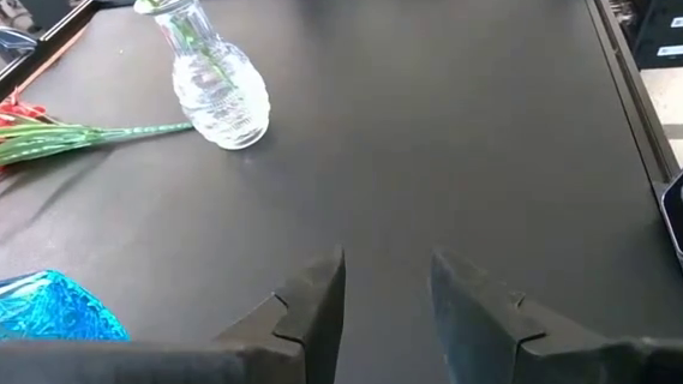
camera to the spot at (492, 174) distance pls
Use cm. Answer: about 28.6 cm
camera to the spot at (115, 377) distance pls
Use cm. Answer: about 3.5 cm
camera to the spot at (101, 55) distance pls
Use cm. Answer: about 57.3 cm
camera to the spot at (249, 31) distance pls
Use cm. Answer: about 51.9 cm
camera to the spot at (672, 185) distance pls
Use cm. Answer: about 21.9 cm
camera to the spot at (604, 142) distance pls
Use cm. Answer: about 28.2 cm
